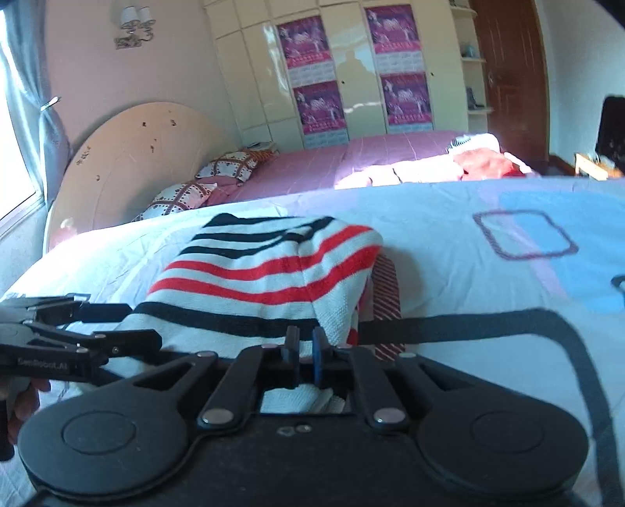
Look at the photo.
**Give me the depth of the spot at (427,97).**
Looking through the camera, the spot at (427,97) is about 6.3 feet away.

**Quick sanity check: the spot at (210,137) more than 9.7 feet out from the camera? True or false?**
False.

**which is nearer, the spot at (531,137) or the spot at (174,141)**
The nearer to the camera, of the spot at (531,137) and the spot at (174,141), is the spot at (174,141).

